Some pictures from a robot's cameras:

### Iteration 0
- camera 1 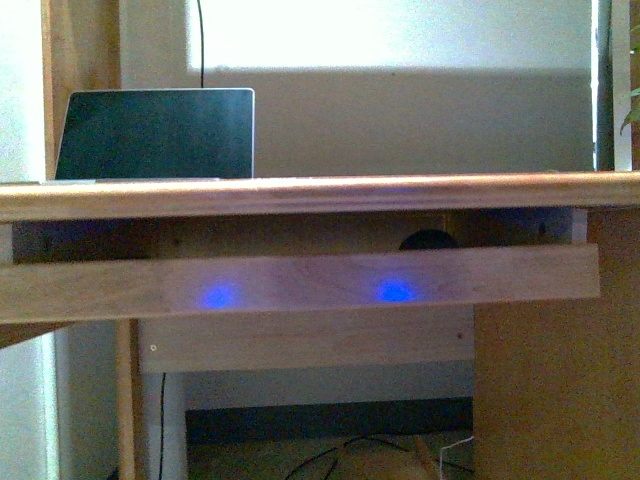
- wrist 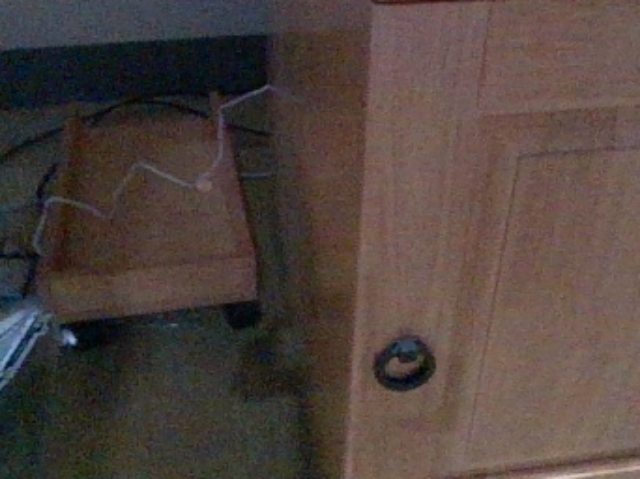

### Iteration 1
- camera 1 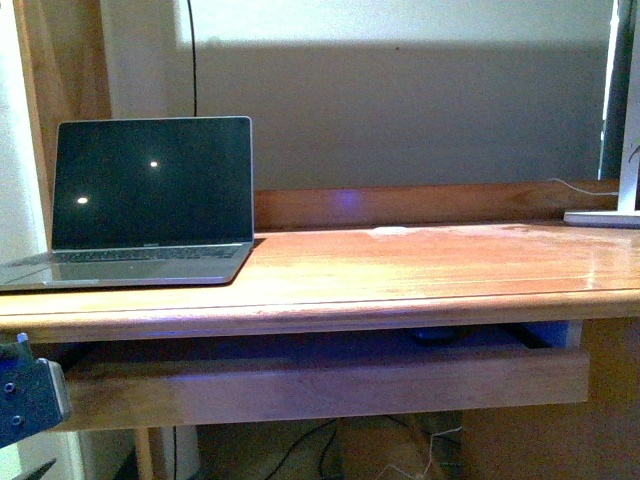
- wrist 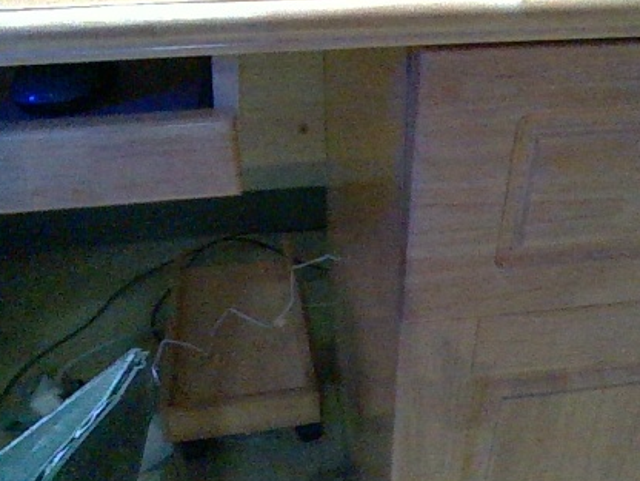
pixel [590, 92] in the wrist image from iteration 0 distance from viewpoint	39.4 cm
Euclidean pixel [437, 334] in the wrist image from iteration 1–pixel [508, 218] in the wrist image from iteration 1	10.5 cm
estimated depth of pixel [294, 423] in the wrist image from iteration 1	109.2 cm
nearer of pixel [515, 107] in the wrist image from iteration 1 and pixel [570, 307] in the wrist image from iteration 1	Pixel [515, 107] in the wrist image from iteration 1
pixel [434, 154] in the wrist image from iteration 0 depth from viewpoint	40.2 cm
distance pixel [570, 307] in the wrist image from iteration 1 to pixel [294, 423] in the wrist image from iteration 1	73.9 cm
